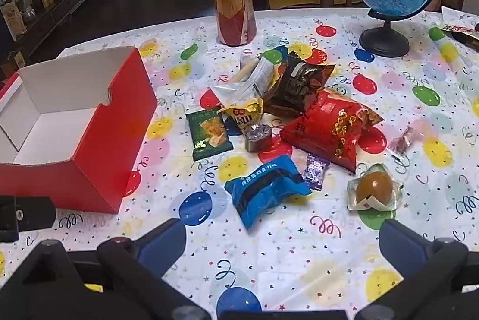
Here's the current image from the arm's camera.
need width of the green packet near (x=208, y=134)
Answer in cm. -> 4.6 centimeters
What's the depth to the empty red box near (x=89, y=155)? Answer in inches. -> 11.8 inches
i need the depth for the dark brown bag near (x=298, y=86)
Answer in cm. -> 39.2 centimeters
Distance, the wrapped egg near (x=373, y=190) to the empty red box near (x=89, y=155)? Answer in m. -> 0.309 meters
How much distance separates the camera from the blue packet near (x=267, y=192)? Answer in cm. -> 33.0 centimeters
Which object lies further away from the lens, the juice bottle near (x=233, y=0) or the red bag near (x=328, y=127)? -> The juice bottle
